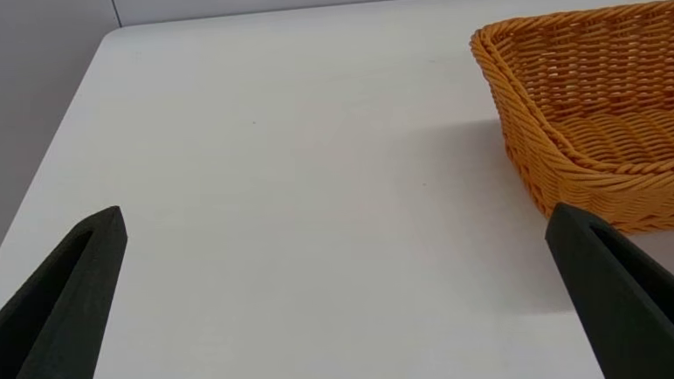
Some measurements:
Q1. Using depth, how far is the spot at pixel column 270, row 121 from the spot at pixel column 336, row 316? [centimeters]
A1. 22.8 cm

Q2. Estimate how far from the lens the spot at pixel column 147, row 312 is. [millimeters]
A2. 354 mm

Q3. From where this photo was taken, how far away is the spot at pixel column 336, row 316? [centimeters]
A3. 35.0 cm

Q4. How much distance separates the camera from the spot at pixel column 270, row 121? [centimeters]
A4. 51.9 cm

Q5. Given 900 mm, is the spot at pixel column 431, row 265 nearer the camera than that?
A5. yes

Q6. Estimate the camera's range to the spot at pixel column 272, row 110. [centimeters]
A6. 53.2 cm

